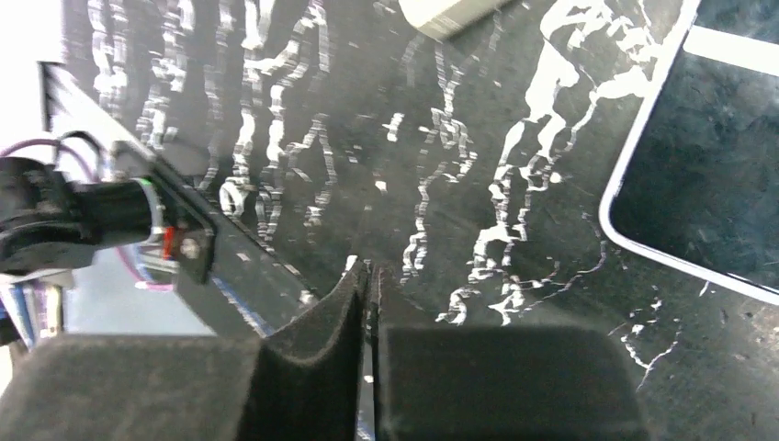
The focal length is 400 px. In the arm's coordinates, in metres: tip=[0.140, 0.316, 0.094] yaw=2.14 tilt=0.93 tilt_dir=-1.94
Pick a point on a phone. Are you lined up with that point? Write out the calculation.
Phone: at (707, 175)
Where the gripper would land if lowered vertically: (464, 237)
Error right in the image ≈ 0.098 m
Error up in the image ≈ 0.036 m
Image right, in the arm's axes = (cos(yaw), sin(yaw)) = (cos(2.14), sin(2.14)) = (-0.539, 0.842)
Image up, in the arm's axes = (-sin(yaw), cos(yaw)) = (-0.842, -0.539)
Move = error right · image right + error up · image up = 0.098 · (-0.539, 0.842) + 0.036 · (-0.842, -0.539) = (-0.083, 0.063) m
Target = tip + move = (0.140, 0.316) + (-0.083, 0.063) = (0.057, 0.379) m
Distance to move = √((-0.083)² + 0.063²) = 0.104 m
Lined up (within 0.02 m)? 0.104 ≥ 0.02, so no
